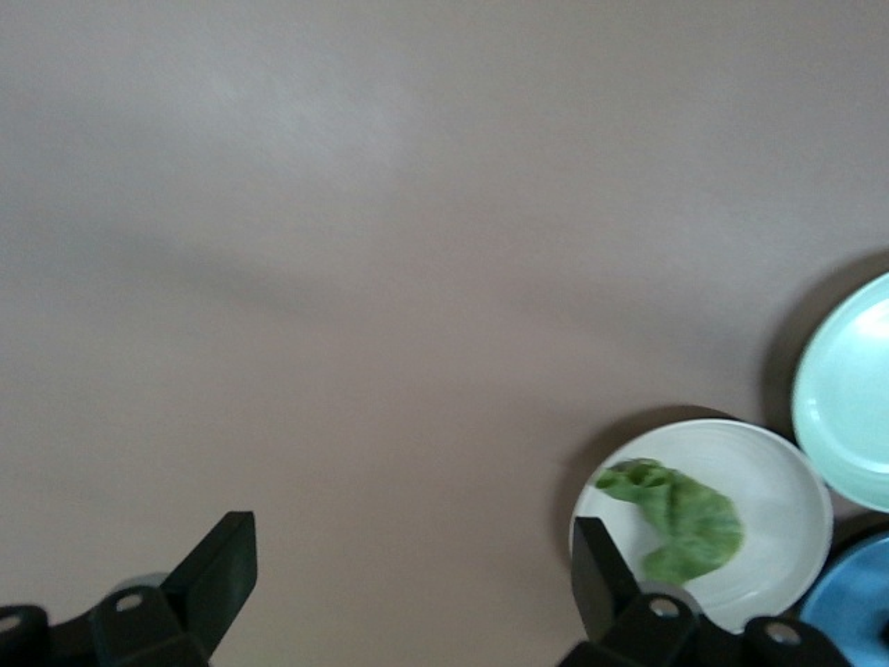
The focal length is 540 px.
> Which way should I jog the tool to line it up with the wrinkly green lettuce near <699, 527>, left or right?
Right for the wrinkly green lettuce near <699, 527>.
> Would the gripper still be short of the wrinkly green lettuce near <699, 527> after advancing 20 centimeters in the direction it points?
yes
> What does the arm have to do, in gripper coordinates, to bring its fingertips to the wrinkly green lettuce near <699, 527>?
It's 21.4 centimeters to the right, 11.4 centimeters down and 26.3 centimeters forward in the gripper's frame.
